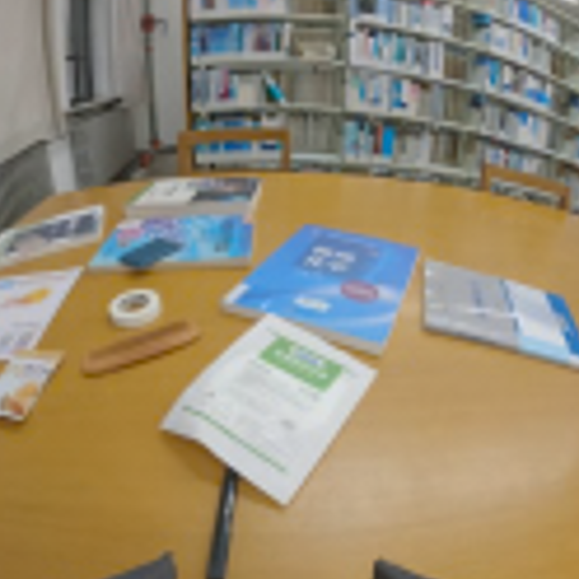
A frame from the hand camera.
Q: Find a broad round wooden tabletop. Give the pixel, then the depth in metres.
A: [515, 459], 0.3 m
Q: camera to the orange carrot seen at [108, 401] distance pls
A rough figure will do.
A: orange carrot not visible
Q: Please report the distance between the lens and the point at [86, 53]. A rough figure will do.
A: approximately 3.1 m
